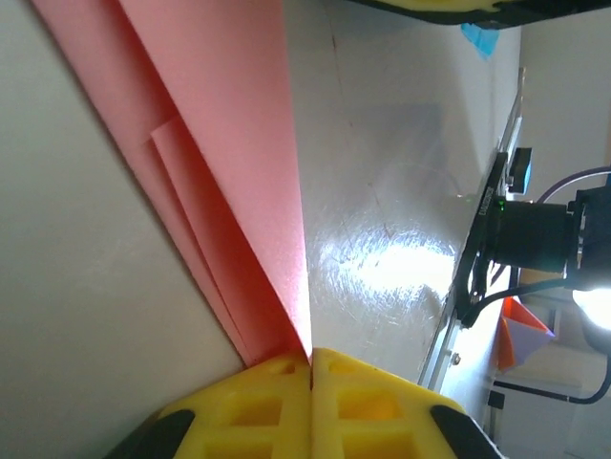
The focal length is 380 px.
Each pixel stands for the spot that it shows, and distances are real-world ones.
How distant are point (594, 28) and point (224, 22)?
0.586 metres

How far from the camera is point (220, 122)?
0.068 metres

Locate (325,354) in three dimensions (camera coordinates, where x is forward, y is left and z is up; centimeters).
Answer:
(8.6, -0.4, -2.9)

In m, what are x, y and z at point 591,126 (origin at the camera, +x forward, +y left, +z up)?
(0.535, -0.411, 0.147)

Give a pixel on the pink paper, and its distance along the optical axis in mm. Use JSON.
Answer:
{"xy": [229, 143], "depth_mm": 71}

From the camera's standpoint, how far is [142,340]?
0.062m

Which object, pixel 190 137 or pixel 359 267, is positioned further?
pixel 359 267

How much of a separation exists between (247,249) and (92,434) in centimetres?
3.9

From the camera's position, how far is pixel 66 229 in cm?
5.0

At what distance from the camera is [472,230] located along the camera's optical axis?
317 millimetres

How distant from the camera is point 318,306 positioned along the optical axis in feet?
0.363

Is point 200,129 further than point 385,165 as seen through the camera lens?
No

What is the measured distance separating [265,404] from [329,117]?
0.239 ft

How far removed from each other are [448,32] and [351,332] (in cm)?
15.7

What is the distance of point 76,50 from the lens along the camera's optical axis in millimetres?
48

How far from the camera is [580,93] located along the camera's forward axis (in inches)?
20.27

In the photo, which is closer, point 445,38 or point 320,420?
point 320,420

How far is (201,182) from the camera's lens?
2.60 inches
